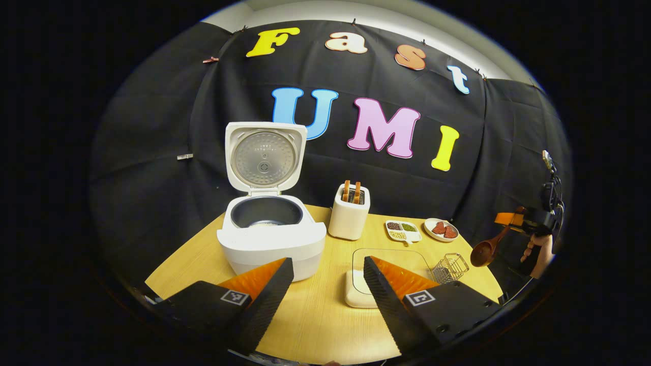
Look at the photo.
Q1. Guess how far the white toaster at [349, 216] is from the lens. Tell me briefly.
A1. Measured from the camera, the white toaster at [349, 216] is 21.2 in away.

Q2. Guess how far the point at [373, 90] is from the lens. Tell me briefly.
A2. Measured from the camera, the point at [373, 90] is 26.3 in away.

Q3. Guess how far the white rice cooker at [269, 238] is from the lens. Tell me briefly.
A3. Measured from the camera, the white rice cooker at [269, 238] is 11.1 in away.

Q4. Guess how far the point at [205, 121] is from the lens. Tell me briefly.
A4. Measured from the camera, the point at [205, 121] is 26.8 in away.

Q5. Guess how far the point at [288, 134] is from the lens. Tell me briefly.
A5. Measured from the camera, the point at [288, 134] is 17.9 in away.

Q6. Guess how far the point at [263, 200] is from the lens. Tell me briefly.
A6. Measured from the camera, the point at [263, 200] is 19.7 in away.

